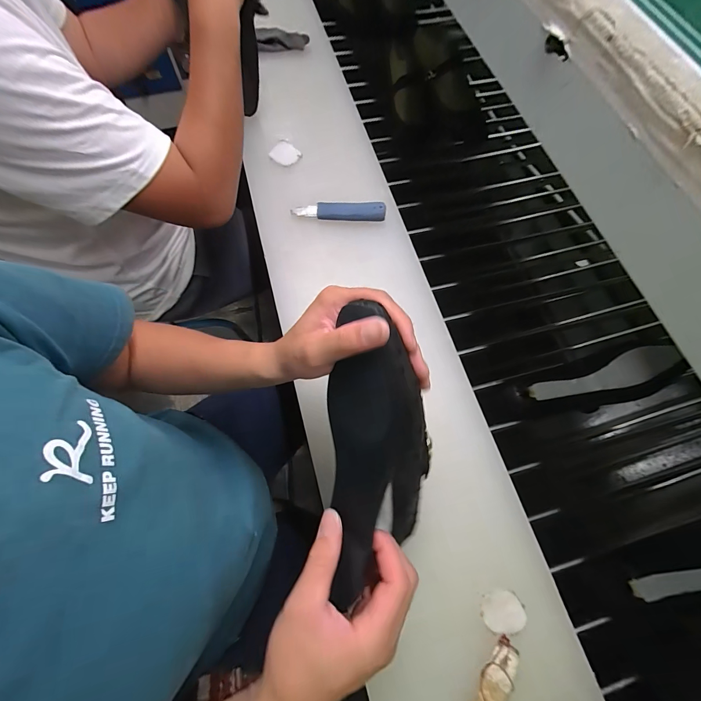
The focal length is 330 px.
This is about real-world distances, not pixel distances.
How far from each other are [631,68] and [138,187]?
471mm

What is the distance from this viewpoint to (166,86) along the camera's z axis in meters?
1.45

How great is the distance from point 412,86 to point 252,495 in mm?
810

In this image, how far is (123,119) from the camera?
0.36 metres

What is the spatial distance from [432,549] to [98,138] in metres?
0.59

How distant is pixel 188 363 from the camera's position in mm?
361

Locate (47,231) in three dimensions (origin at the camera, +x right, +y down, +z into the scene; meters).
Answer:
(-0.417, -0.163, 0.449)

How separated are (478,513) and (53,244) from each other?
0.70 meters

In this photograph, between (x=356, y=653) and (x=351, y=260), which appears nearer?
(x=356, y=653)

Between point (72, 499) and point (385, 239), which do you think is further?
point (385, 239)

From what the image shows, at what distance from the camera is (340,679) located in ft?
0.75

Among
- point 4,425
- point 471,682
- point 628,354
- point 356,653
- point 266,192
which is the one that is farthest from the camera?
point 266,192

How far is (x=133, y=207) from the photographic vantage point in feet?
1.35

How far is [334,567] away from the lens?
10.26 inches

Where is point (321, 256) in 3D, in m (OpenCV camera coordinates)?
(-0.048, -0.155, 0.536)

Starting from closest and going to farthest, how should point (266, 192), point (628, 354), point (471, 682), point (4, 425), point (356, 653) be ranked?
1. point (4, 425)
2. point (356, 653)
3. point (471, 682)
4. point (628, 354)
5. point (266, 192)

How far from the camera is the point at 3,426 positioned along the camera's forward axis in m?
0.19

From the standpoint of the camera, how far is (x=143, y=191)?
15.42 inches

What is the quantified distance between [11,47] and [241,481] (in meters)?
0.46

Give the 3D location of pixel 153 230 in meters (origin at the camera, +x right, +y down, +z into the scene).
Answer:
(-0.334, -0.203, 0.552)

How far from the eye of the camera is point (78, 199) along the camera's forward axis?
0.37m

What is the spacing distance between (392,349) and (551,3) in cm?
29.3

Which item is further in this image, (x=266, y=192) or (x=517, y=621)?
(x=266, y=192)
